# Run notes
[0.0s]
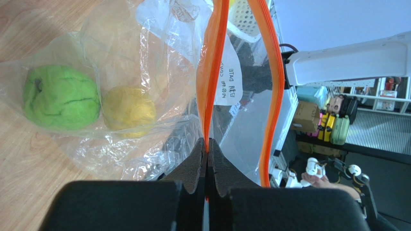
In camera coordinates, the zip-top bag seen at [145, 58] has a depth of 318 mm.
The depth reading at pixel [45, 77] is 205 mm.
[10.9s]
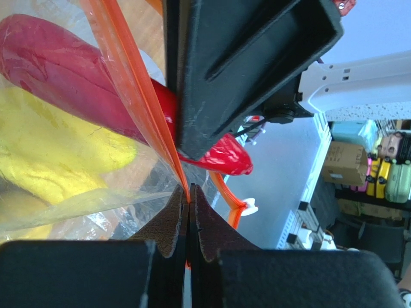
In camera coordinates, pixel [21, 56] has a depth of 115 mm.
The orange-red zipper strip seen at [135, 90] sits 108 mm from the camera.
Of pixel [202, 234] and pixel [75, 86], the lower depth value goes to pixel [202, 234].
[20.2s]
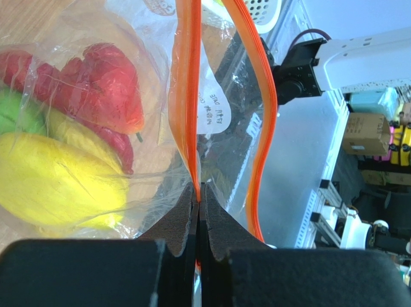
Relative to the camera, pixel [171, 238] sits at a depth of 77 mm.
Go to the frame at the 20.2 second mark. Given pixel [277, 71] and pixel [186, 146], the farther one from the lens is pixel [277, 71].
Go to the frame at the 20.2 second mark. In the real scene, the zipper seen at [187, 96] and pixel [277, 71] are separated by 375 mm, point to point.
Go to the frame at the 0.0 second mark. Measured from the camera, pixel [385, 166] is 3316 mm away.
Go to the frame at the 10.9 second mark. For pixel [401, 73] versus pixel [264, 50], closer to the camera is pixel [264, 50].
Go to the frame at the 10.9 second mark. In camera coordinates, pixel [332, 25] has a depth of 104 mm.
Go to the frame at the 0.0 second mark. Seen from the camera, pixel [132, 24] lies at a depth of 299 mm.
